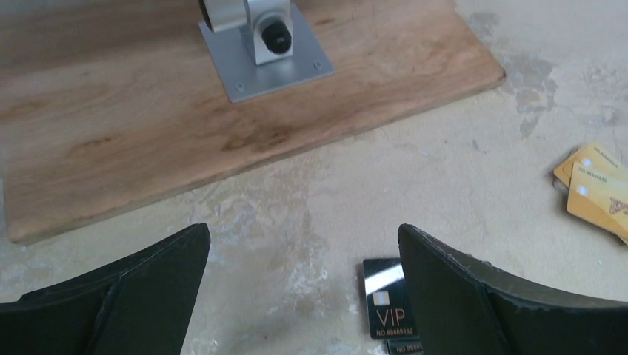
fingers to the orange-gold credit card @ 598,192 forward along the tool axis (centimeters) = 9.2
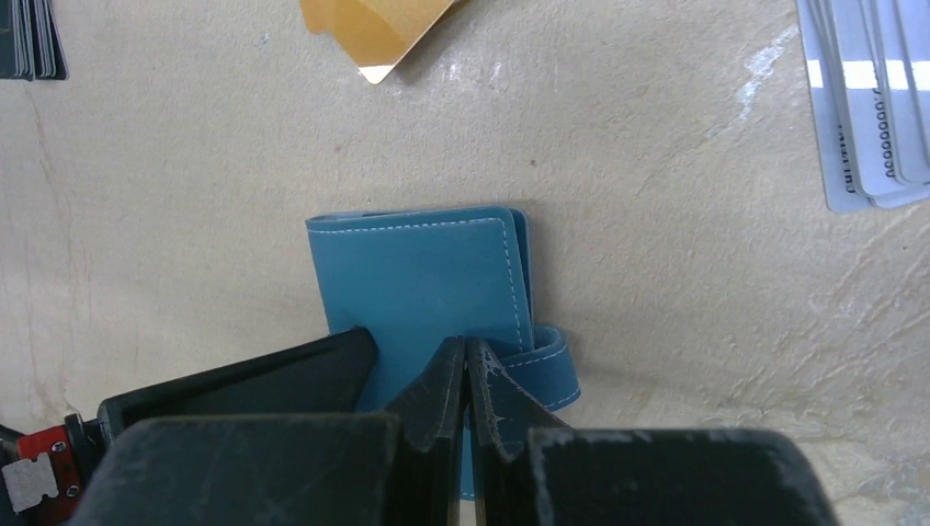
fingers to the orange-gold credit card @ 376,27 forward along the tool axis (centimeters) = 5.9
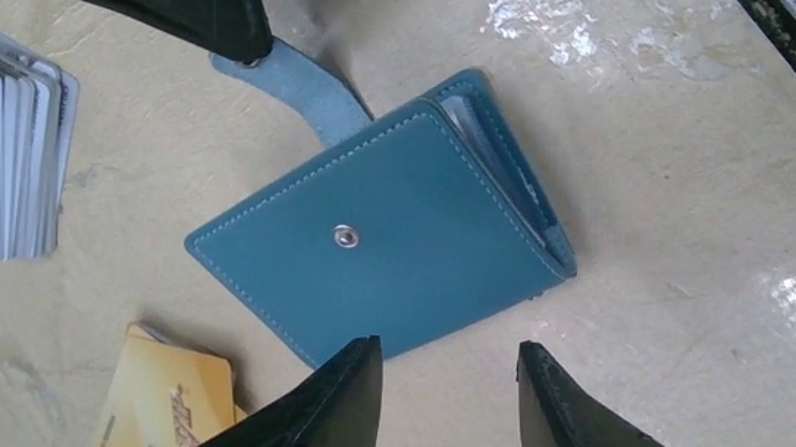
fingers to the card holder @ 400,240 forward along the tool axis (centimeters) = 5.0
